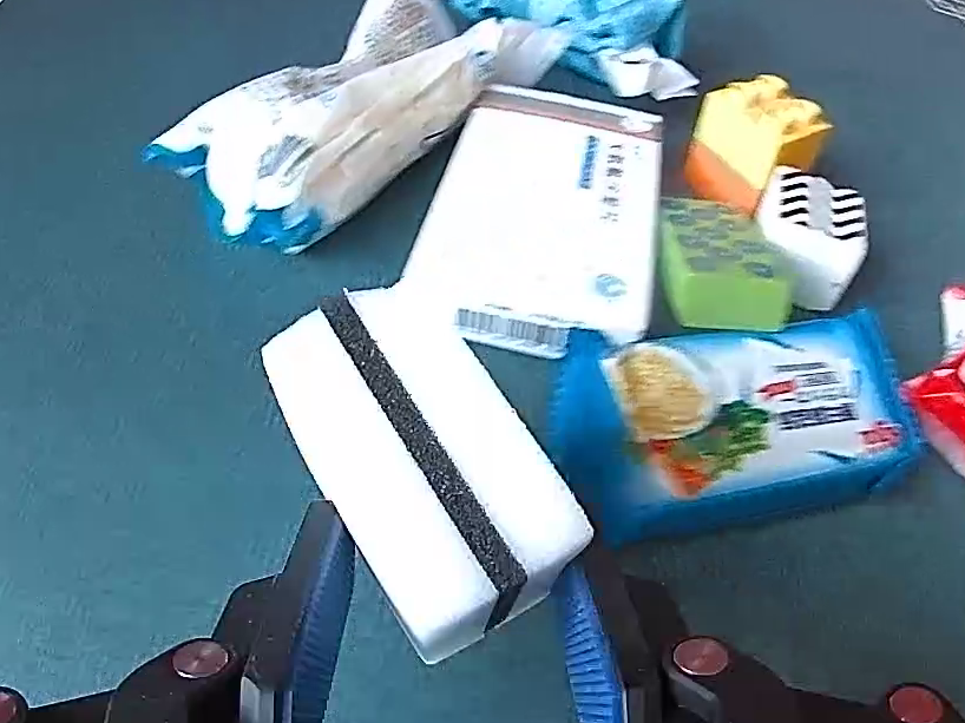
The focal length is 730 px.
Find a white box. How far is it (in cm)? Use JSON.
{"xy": [533, 244], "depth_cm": 19.5}
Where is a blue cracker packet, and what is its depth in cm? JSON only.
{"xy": [703, 431], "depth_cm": 15.9}
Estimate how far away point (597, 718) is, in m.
0.08
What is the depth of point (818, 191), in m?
0.20
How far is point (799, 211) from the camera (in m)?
0.20
